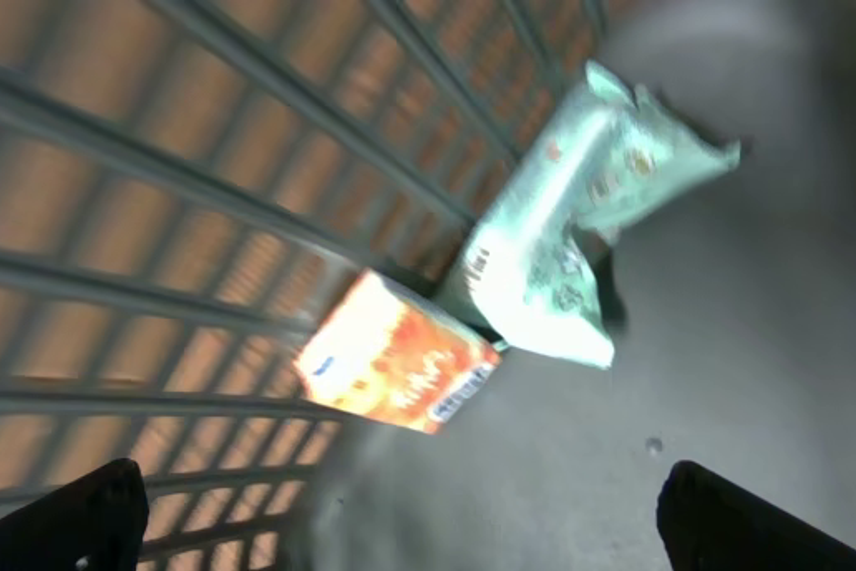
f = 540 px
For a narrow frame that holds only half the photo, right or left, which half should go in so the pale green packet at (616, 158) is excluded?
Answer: left
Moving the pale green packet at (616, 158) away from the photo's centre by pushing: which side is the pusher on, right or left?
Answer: left
